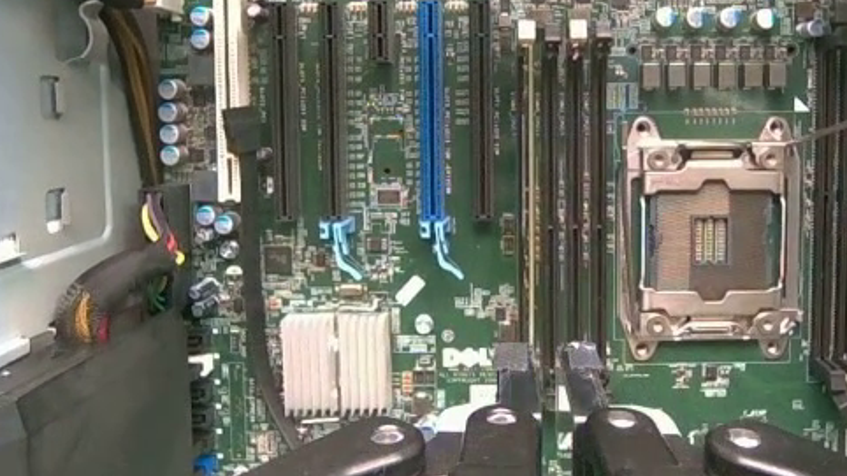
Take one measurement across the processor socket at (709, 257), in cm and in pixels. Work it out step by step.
Physical size ≈ 8.4 cm
Edges: (709, 141), (709, 339)
Size in the image = 339 − 141 = 198 px
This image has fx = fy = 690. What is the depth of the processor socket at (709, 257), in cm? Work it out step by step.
Distance from the camera = focal length × physical size ÷ size in the image = 690 × 8.4 ÷ 198 = 29.3 cm
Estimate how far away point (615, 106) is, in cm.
29.0
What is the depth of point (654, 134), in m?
0.290
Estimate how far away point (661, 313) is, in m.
0.291
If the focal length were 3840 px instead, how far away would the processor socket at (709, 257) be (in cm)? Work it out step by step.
Distance from the camera = focal length × physical size ÷ size in the image = 3840 × 8.4 ÷ 198 = 162.9 cm
